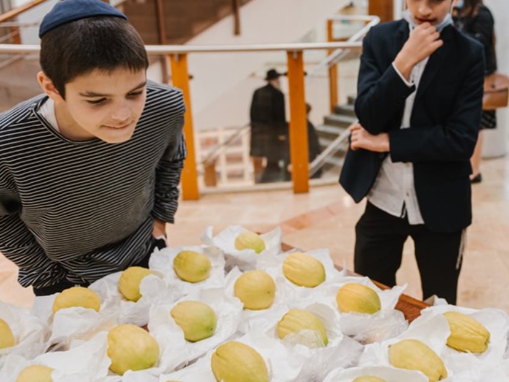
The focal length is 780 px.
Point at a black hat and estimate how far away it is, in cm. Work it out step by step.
Location: (76, 12)
Edges: (40, 22), (122, 13)
Span in pixels = sqrt((122 - 40)^2 + (22 - 13)^2) = 82 px
Physical span ≈ 18.1 cm
Depth = focal length * physical span / span in pixels = 780 * 18.1 / 82 = 172.2 cm
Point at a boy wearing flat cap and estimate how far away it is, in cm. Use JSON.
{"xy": [417, 127], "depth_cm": 229.6}
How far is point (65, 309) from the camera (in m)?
1.752
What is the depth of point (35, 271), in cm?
206.3
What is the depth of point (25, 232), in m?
2.024
